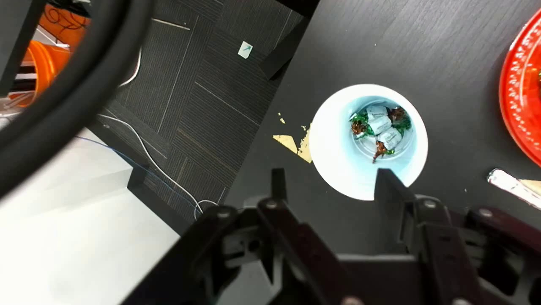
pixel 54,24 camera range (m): 1.595
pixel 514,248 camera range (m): 0.102
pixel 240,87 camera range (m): 1.333
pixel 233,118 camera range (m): 1.379
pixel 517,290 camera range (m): 0.104
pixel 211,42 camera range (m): 1.357
